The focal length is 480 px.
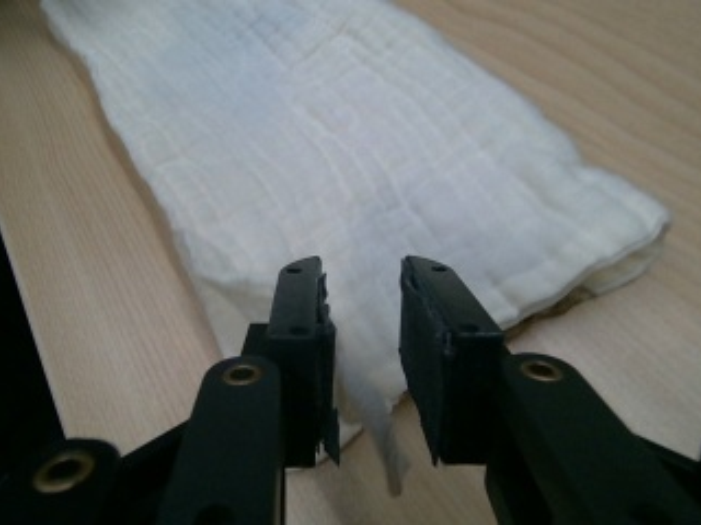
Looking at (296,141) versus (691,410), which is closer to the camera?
(691,410)

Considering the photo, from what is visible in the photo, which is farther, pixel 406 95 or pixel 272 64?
pixel 272 64

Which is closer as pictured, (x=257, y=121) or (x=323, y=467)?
(x=323, y=467)

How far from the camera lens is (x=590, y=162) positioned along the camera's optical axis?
0.18 metres

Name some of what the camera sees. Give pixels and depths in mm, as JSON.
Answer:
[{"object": "cloth", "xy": [351, 141], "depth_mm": 189}]

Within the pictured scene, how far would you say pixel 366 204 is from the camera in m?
0.17

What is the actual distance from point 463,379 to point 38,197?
0.20m

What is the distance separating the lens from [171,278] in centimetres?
17.0

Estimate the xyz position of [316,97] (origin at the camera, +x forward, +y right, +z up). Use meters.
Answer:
(0.206, -0.015, 0.072)

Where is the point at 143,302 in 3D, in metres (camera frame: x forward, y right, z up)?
(0.166, -0.074, -0.014)

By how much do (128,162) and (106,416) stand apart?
11.1 cm

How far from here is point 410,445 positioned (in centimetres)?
13.0

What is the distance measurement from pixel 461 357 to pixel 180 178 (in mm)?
153

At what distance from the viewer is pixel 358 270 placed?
15.9 cm

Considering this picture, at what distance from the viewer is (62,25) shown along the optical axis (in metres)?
0.26

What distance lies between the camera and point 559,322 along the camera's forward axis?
0.484 ft

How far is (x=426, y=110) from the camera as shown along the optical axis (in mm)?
191

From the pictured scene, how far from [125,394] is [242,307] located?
46 millimetres
